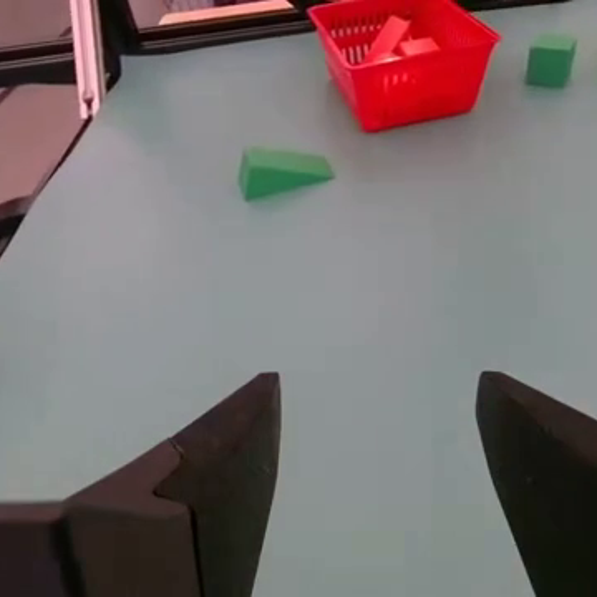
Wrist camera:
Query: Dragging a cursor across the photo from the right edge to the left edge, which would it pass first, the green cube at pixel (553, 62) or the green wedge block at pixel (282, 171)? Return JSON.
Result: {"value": "the green cube"}
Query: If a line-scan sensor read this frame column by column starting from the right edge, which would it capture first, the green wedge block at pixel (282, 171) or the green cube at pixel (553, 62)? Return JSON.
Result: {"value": "the green cube"}
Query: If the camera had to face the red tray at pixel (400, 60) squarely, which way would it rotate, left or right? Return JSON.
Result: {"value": "right"}
